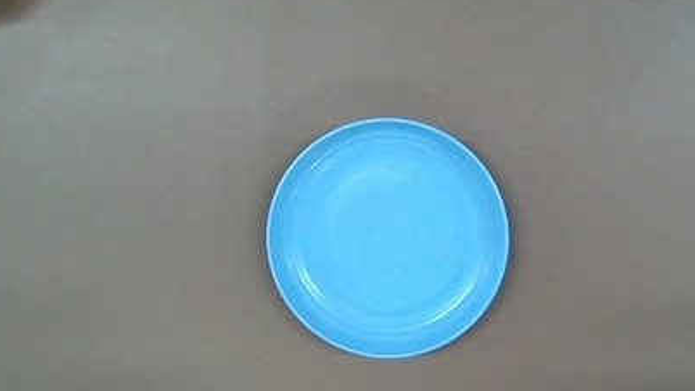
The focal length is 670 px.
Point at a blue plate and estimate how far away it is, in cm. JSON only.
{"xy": [389, 232], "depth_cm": 56.8}
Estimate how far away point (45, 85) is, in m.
0.56
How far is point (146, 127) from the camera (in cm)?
56.1
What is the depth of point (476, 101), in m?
0.56
